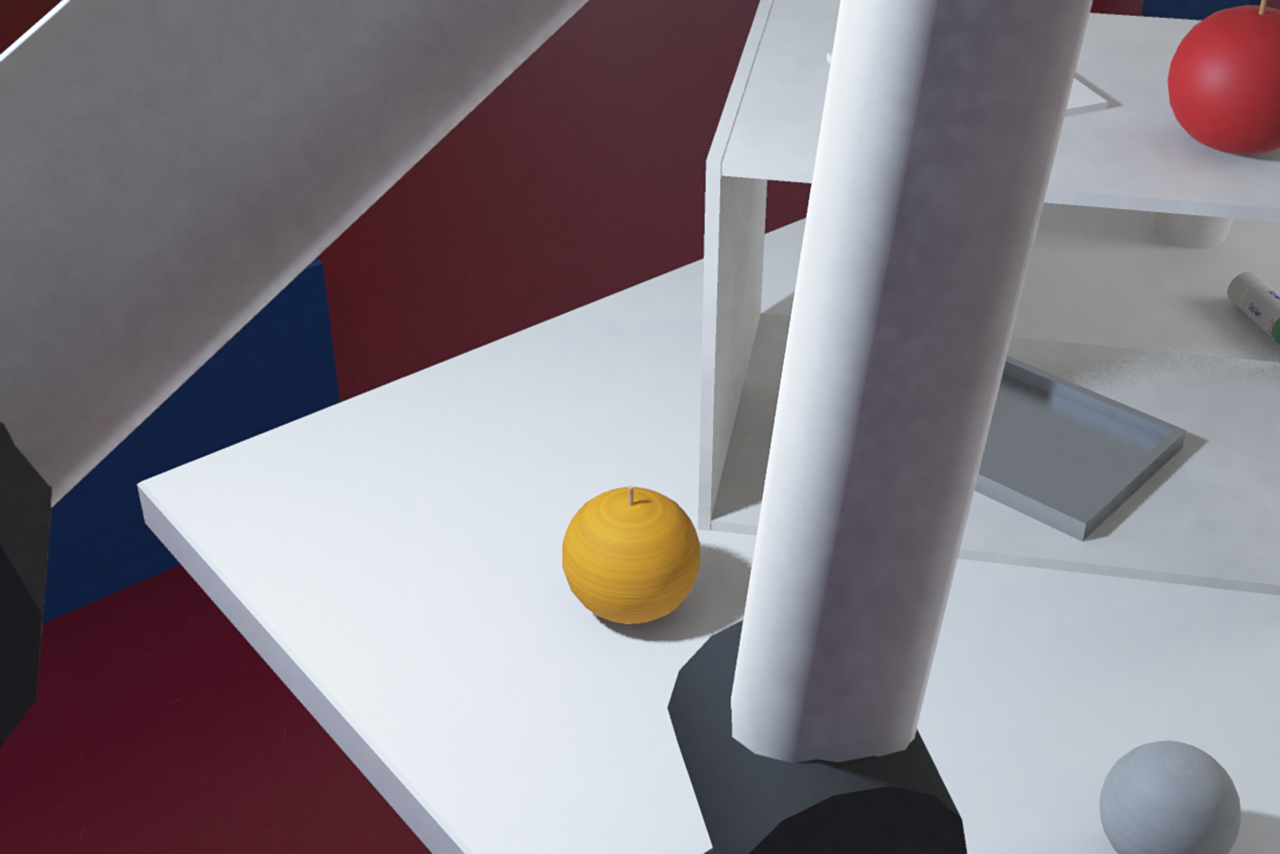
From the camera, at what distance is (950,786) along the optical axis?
0.740m

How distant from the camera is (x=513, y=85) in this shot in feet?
11.582

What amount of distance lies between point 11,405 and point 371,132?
0.074 metres

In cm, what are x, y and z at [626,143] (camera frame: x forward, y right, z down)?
(331.4, -2.6, -54.2)

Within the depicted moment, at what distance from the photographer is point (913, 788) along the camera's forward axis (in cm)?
54.0

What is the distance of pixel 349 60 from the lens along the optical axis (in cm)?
28.7

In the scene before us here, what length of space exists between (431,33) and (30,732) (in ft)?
6.328

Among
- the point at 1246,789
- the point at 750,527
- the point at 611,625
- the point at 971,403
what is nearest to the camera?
the point at 971,403

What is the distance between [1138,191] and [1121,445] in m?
0.221

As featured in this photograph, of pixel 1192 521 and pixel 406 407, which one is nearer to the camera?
pixel 1192 521

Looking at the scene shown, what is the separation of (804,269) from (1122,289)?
0.653 m

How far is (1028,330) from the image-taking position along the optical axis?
1037 mm

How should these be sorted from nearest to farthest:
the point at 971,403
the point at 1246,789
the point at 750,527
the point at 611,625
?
1. the point at 971,403
2. the point at 1246,789
3. the point at 611,625
4. the point at 750,527

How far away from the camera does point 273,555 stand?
2.840 feet

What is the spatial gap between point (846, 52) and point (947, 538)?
149 millimetres

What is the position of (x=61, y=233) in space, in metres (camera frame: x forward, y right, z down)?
(0.273, -0.091, -0.031)

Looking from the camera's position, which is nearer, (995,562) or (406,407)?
(995,562)

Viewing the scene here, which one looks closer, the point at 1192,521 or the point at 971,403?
the point at 971,403

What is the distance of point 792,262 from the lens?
110.3 centimetres

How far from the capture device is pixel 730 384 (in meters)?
0.906

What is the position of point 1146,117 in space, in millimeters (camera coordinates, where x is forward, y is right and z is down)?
(799, 233, -143)

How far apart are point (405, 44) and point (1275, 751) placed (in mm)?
599

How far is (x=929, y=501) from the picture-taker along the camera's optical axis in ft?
1.603
